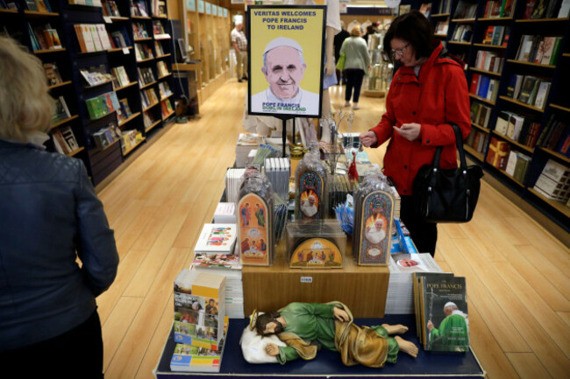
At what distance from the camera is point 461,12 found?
19.3 ft

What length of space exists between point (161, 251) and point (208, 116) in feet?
17.5

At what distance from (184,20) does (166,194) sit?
5.61 m

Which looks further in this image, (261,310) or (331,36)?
(331,36)

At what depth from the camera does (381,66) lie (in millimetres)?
10422

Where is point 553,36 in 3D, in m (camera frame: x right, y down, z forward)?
(2.81, -1.60, 4.02)

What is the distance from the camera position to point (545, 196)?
12.1 feet

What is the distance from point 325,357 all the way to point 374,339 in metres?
0.18

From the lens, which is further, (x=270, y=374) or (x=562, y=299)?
(x=562, y=299)

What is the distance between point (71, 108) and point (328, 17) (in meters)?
2.88

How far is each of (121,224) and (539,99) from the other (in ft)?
14.2

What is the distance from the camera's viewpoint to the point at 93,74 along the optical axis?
431cm

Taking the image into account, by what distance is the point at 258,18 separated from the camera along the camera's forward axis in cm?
202

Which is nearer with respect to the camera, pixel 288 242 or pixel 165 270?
pixel 288 242

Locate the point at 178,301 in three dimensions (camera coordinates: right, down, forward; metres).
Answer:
(-0.37, 0.39, 1.34)

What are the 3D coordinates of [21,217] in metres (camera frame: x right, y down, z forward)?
(-0.69, 0.07, 1.00)

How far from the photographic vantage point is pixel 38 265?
105cm

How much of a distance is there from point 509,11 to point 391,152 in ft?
12.0

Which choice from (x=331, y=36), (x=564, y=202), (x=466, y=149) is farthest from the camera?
(x=466, y=149)

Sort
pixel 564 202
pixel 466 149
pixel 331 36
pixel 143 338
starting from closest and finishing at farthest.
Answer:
pixel 143 338 < pixel 331 36 < pixel 564 202 < pixel 466 149

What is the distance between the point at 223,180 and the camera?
4734 millimetres

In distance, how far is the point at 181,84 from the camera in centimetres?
763

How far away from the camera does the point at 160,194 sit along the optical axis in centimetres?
433
